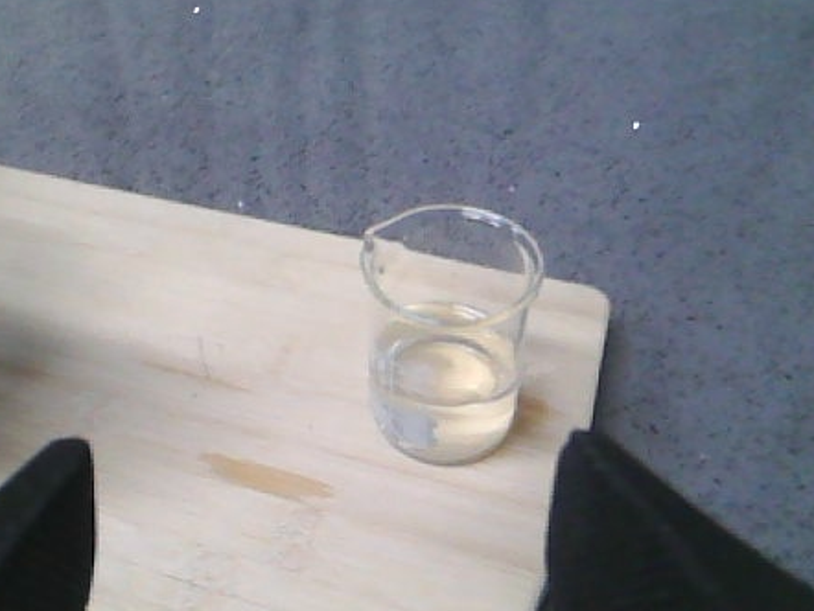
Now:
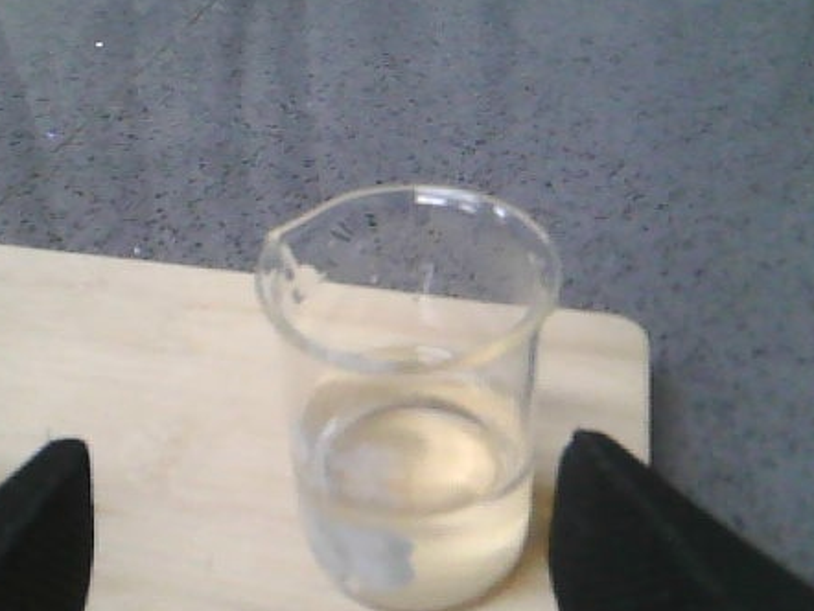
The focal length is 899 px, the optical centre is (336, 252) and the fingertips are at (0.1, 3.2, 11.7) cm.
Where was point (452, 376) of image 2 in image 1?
[474, 328]
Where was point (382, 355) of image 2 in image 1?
[431, 311]
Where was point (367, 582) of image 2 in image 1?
[410, 442]
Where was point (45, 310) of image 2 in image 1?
[187, 251]
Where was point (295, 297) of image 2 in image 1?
[381, 270]
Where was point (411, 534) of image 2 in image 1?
[438, 417]
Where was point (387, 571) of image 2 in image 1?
[423, 437]
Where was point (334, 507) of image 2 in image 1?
[395, 396]
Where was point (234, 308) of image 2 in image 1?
[321, 260]
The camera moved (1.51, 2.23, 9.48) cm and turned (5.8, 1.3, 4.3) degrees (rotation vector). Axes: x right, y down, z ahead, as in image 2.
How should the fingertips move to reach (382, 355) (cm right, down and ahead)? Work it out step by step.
Same point in image 1: (431, 311)
Lens distortion: small
Corrected for the turn = (431, 311) rotated by (-5.8, -1.3, -4.3) degrees = (419, 396)
Disparity in y = 396 - 355 = 41 px
Pixels from centre = 396 - 252 = 144 px
Depth = (focal length × move down - pixels from centre × move ahead) / disparity = (899 × 2.23 - 144 × 9.48) / 41 = (2004.77 - 1365.12) / 41 = 639.65 / 41 = 15.6 cm
Right of the camera = (x - centre x) × depth / focal length = (382 - 336) × 15.6 / 899 = 0.8 cm
Down from the camera = (y - centre y) × depth / focal length = (355 - 252) × 15.6 / 899 = 1.8 cm
From the fingertips = (right, down, depth) - fingertips = (0.8, 1.8, 15.6) - (0.1, 3.2, 11.7) = (0.7, -1.4, 3.9) cm
Is that point where the fingertips would close? no
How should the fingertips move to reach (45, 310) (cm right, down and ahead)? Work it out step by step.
Same point in image 1: (187, 251)
Lens distortion: small
Corrected for the turn = (187, 251) rotated by (-5.8, -1.3, -4.3) degrees = (169, 354)
Disparity in x = 169 - 45 = 124 px
Pixels from centre = 169 - 336 = -167 px
Depth = (focal length × move right - pixels from centre × move ahead) / disparity = (899 × 1.51 - (-167) × 9.48) / 124 = (1357.49 - (-1583.16)) / 124 = 2940.65 / 124 = 23.7 cm
Right of the camera = (x - centre x) × depth / focal length = (45 - 336) × 23.7 / 899 = -7.7 cm
Down from the camera = (y - centre y) × depth / focal length = (310 - 252) × 23.7 / 899 = 1.5 cm
From the fingertips = (right, down, depth) - fingertips = (-7.7, 1.5, 23.7) - (0.1, 3.2, 11.7) = (-7.8, -1.7, 12.0) cm
Is that point where the fingertips would close? no
